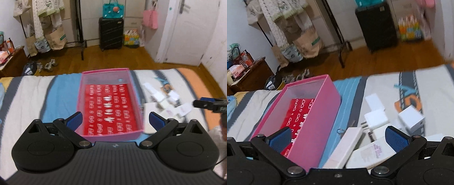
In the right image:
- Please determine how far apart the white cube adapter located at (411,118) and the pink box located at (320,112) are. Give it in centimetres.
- roughly 23.7 centimetres
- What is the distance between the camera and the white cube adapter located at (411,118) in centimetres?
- I'd say 31.2 centimetres.
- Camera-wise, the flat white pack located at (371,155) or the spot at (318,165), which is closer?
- The flat white pack located at (371,155), I think.
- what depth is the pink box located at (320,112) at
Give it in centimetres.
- Approximately 39.5 centimetres.
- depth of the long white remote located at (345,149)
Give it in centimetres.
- Around 32.8 centimetres.
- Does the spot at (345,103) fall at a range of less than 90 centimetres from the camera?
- yes
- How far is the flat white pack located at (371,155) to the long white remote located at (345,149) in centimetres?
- ~6.4 centimetres
